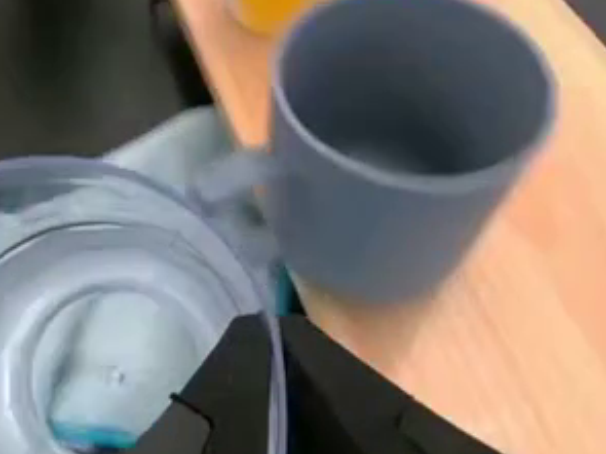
i need the depth for the point at (235, 387)
Estimated at 7.6 cm.

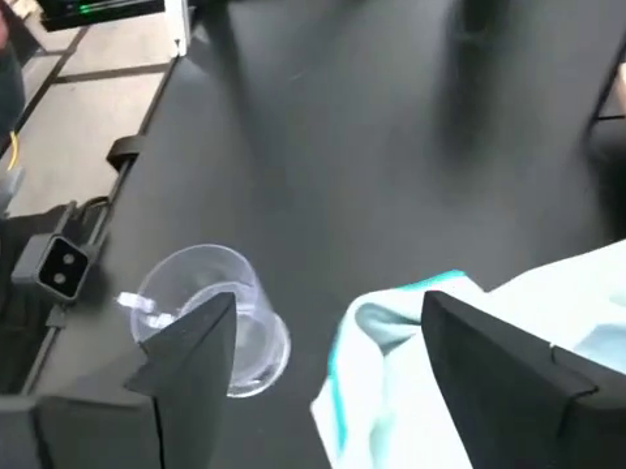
i need the depth for the point at (191, 99)
Estimated at 45.1 cm.

